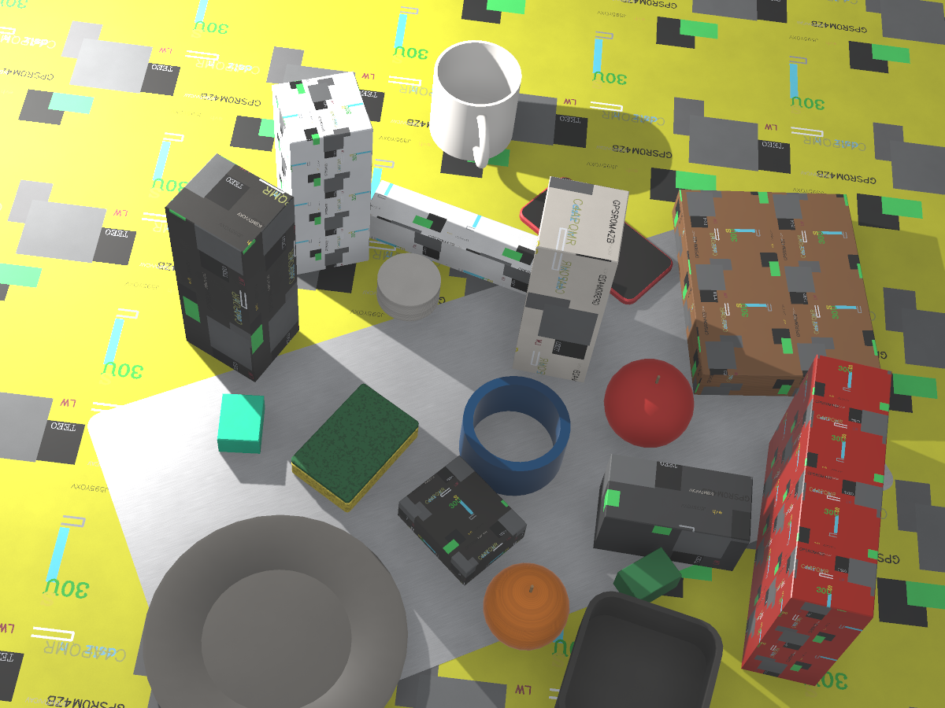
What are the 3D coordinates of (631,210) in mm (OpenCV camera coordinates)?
(158, -143, 1461)

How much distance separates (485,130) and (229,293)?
1.077 feet

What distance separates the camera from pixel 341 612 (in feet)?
3.987

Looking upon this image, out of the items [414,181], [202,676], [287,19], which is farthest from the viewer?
[287,19]

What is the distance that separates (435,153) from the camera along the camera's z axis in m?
1.479

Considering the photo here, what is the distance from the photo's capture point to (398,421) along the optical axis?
1.288 metres

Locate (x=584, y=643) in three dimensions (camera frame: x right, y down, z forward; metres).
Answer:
(0.093, 0.240, 1.220)

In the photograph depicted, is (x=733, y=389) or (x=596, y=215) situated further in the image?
(x=733, y=389)

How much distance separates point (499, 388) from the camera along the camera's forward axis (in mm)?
1290

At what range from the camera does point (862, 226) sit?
58.04 inches

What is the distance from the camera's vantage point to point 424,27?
1567 millimetres

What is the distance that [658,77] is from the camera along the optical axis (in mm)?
1556

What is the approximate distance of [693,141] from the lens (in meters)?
1.514

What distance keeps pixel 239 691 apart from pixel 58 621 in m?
0.161

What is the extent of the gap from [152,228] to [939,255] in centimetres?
77.1

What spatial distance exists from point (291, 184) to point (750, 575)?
519 mm

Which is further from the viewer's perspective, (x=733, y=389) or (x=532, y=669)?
(x=733, y=389)
